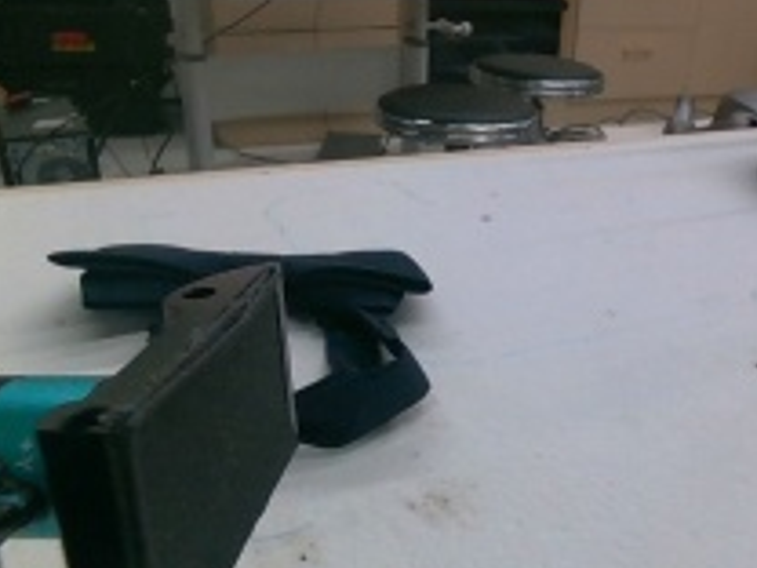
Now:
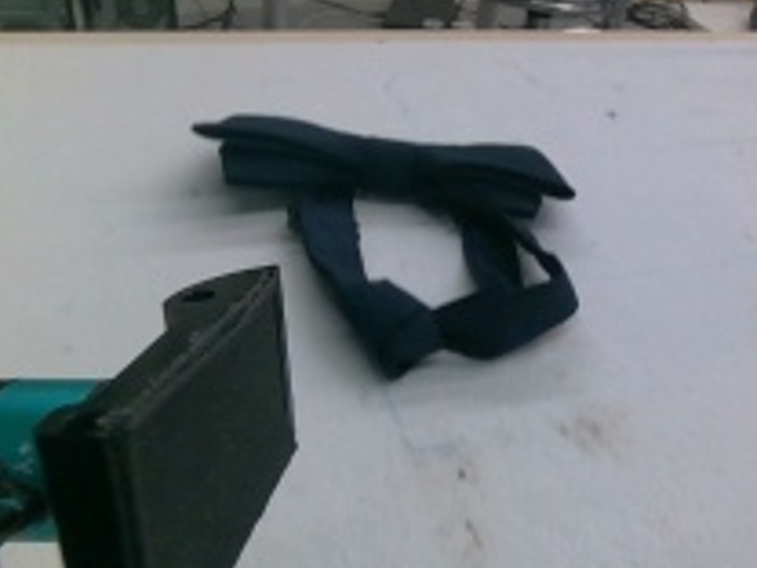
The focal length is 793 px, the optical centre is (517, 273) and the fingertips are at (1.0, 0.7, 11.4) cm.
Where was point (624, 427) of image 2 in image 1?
[473, 497]
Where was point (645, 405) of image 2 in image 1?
[496, 475]
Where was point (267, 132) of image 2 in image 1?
[127, 256]
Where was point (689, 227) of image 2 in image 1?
[553, 310]
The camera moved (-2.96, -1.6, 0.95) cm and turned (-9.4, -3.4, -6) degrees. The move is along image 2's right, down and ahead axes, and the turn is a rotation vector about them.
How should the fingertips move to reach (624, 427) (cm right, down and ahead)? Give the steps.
In image 1: (473, 497)
Lens distortion: small
Corrected for the turn = (473, 497) rotated by (9.4, 3.4, 6) degrees = (505, 358)
Disparity in x = 505 − 624 = -119 px
Pixels from centre = 505 − 517 = -12 px
Depth = (focal length × move right − pixels from centre × move ahead) ÷ disparity = (793 × (-2.96) − (-12) × 0.95) ÷ (-119) = (-2347.28 − (-11.4)) ÷ (-119) = -2335.88 ÷ (-119) = 19.6 cm
Right of the camera = (x − centre x) × depth ÷ focal length = (624 − 517) × 19.6 ÷ 793 = 2.6 cm
Down from the camera = (y − centre y) × depth ÷ focal length = (427 − 273) × 19.6 ÷ 793 = 3.8 cm
Offset = (right, down, depth) − fingertips = (2.6, 3.8, 19.6) − (1.0, 0.7, 11.4) = (1.6, 3.1, 8.2) cm
Would the fingertips close on that exact spot? no
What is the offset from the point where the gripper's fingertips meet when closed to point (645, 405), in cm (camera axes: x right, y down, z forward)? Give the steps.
In image 1: (496, 475)
Lens distortion: small
Corrected for the turn = (496, 475) rotated by (9.4, 3.4, 6) degrees = (529, 340)
Disparity in x = 529 − 645 = -116 px
Pixels from centre = 529 − 517 = 12 px
Depth = (focal length × move right − pixels from centre × move ahead) ÷ disparity = (793 × (-2.96) − 12 × 0.95) ÷ (-116) = (-2347.28 − 11.4) ÷ (-116) = -2358.68 ÷ (-116) = 20.3 cm
Right of the camera = (x − centre x) × depth ÷ focal length = (645 − 517) × 20.3 ÷ 793 = 3.3 cm
Down from the camera = (y − centre y) × depth ÷ focal length = (405 − 273) × 20.3 ÷ 793 = 3.4 cm
Offset = (right, down, depth) − fingertips = (3.3, 3.4, 20.3) − (1.0, 0.7, 11.4) = (2.3, 2.7, 8.9) cm
Would the fingertips close on that exact spot? no
